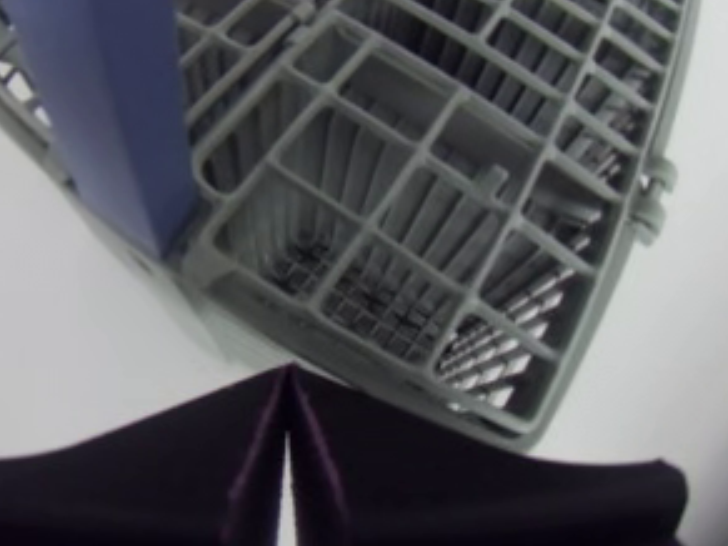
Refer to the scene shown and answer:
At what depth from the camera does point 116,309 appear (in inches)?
7.85

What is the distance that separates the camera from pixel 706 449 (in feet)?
0.70

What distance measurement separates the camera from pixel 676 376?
22.2 centimetres

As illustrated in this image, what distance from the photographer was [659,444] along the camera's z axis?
21.2 centimetres

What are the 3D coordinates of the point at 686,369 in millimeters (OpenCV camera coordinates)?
(145, 45, 224)

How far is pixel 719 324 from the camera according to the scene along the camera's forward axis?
23.3cm

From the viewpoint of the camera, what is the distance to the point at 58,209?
20.8 centimetres

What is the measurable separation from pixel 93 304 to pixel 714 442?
0.27 m

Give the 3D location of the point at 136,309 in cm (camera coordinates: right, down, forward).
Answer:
(-8.4, 1.4, 20.0)

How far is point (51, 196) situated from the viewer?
0.21m

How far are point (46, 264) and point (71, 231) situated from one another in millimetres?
17

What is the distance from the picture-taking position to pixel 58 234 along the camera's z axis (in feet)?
0.67

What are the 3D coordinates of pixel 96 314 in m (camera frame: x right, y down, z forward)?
(-0.100, 0.017, 0.198)

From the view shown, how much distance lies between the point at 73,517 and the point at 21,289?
7.57 inches

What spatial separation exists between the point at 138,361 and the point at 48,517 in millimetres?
166

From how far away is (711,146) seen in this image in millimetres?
267
